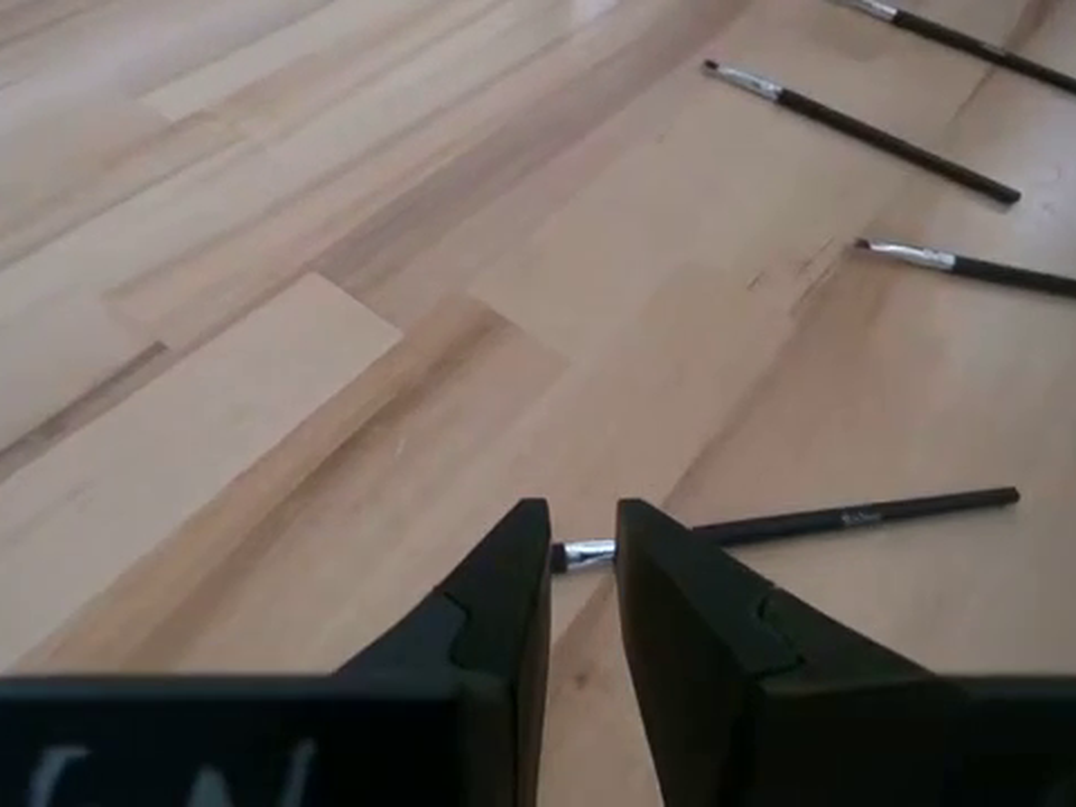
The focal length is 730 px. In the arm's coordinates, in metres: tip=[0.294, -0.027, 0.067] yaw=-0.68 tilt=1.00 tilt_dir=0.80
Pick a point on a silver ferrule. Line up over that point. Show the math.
Silver ferrule: at (920, 256)
Going straight down, the gripper lands at: (520, 684)
Offset right in the picture ≈ 0.146 m
Offset up in the picture ≈ 0.152 m
Picture right, in the arm's axes = (cos(yaw), sin(yaw)) = (cos(-0.68), sin(-0.68)) = (0.778, -0.629)
Picture up, in the arm's axes = (-sin(yaw), cos(yaw)) = (0.629, 0.778)
Move = offset right * picture right + offset up * picture up = 0.146 * (0.778, -0.629) + 0.152 * (0.629, 0.778) = (0.209, 0.026) m
Goal = tip + move = (0.294, -0.027) + (0.209, 0.026) = (0.503, -0.001) m
Length of the move = sqrt(0.209^2 + 0.026^2) = 0.211 m
Lined up before the move (within 0.02 m)? 0.211 >= 0.02, so no
